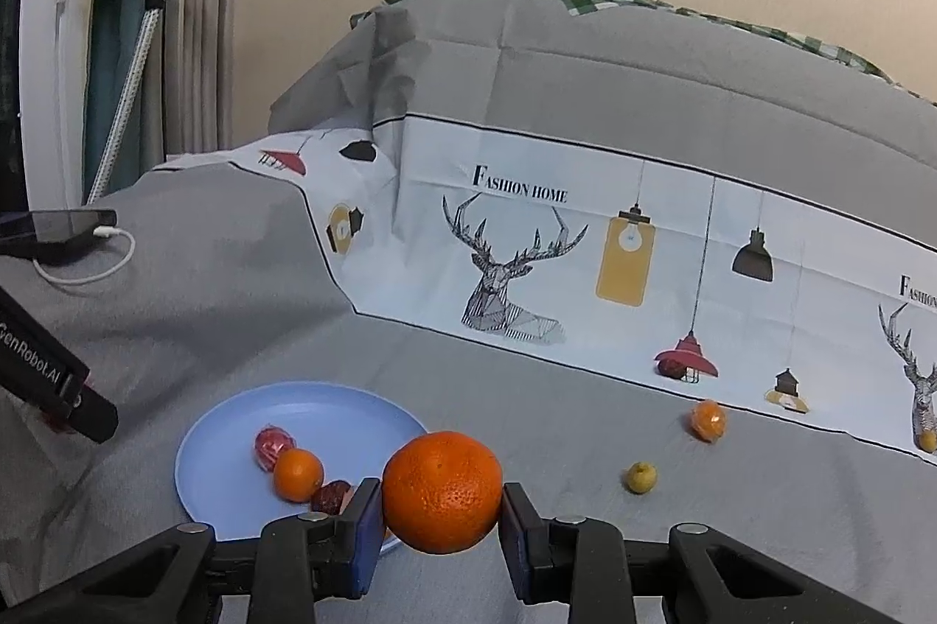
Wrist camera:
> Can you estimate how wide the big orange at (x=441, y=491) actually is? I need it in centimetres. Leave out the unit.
2.9
